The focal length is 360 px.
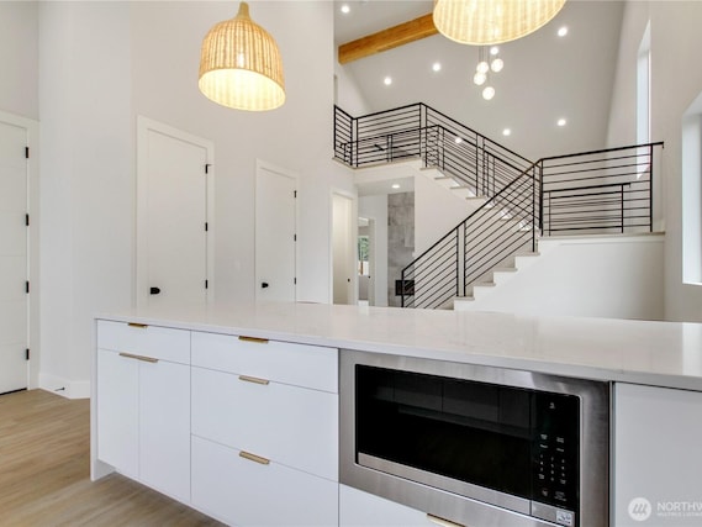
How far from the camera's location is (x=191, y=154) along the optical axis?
3.49 metres

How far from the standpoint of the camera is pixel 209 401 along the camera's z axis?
1337 mm

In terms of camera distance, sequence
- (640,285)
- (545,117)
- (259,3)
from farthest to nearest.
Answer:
(545,117)
(259,3)
(640,285)

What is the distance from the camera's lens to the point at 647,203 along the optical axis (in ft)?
14.5

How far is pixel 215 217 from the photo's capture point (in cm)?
372

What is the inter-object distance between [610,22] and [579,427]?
778 centimetres

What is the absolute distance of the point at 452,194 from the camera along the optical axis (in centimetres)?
554

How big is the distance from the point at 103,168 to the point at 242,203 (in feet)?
4.71

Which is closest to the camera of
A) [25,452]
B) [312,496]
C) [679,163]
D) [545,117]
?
[312,496]

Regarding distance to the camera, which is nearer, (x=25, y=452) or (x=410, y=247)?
(x=25, y=452)

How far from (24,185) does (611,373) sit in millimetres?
4170

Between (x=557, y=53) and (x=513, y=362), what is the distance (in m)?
7.77

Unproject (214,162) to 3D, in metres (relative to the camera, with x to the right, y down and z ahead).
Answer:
(-1.45, -1.07, 3.73)

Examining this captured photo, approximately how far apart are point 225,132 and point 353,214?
2.97m

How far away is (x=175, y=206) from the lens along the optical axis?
3.32 meters

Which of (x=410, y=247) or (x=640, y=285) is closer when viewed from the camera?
(x=640, y=285)

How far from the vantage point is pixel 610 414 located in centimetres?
73

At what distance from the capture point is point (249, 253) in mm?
4192

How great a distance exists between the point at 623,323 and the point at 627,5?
6.60m

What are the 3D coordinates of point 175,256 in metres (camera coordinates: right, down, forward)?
(-1.65, -0.07, 3.32)

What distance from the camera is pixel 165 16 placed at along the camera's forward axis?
324 cm

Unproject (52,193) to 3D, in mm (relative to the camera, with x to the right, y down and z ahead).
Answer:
(-2537, -597, 2987)

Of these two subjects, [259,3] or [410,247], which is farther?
[410,247]
